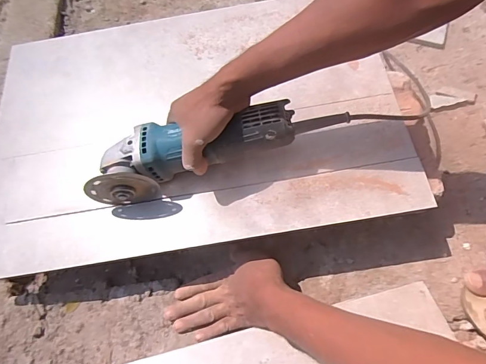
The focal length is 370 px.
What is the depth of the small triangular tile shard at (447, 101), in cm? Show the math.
Edges: (430, 103), (469, 101)
Physical span ≈ 6.5 cm
Span in the image = √((469 − 430)² + (103 − 101)²) = 39 px
Depth = focal length × physical span / span in the image = 370 × 6.5 / 39 = 61.7 cm
